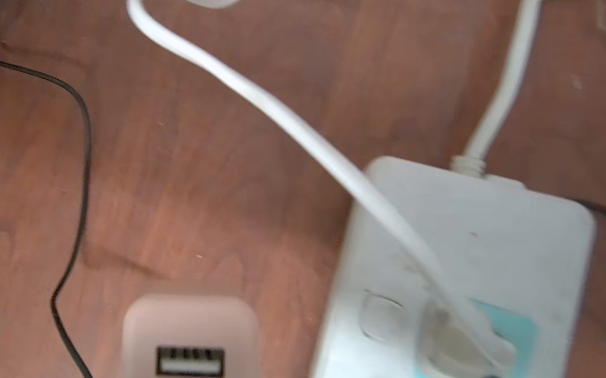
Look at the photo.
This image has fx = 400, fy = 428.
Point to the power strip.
(502, 235)

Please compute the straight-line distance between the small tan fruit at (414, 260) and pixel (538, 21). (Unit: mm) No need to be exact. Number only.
No small tan fruit in this image.

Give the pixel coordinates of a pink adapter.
(191, 344)

